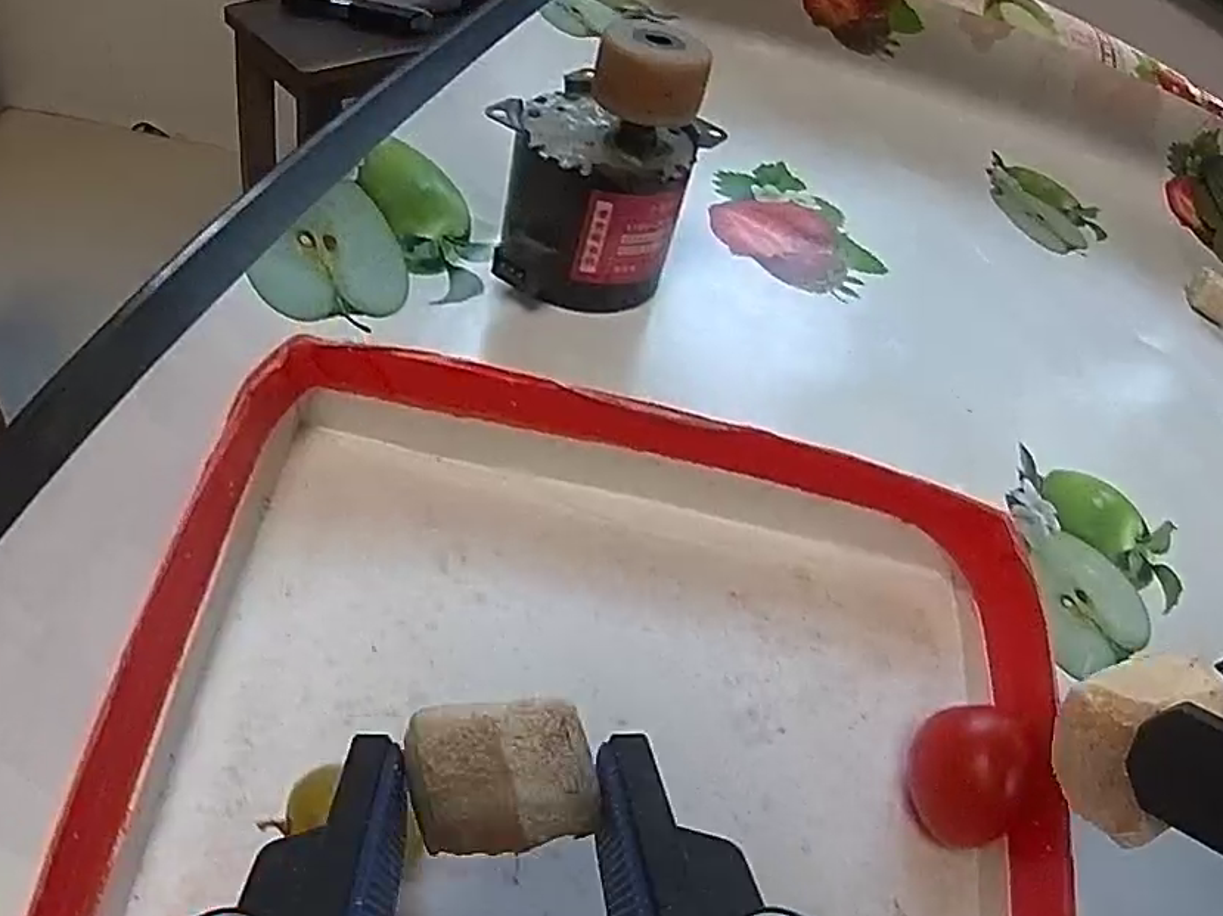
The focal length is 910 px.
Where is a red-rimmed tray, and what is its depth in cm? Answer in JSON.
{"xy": [632, 422], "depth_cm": 22.4}
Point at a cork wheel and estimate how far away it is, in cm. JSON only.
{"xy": [652, 77], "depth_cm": 23.3}
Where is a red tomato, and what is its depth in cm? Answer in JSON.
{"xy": [971, 772], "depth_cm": 18.0}
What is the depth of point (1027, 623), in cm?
20.9
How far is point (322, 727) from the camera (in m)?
0.194
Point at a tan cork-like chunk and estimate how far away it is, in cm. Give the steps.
Position in the image: (502, 772)
Endpoints: (495, 702), (508, 856)
Span in the image = sqrt((508 - 495)**2 + (856 - 702)**2) = 155 px
True span ~ 2.0 cm
Distance = focal length * true span / span in the image = 910 * 2.0 / 155 = 11.7 cm
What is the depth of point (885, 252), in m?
0.344
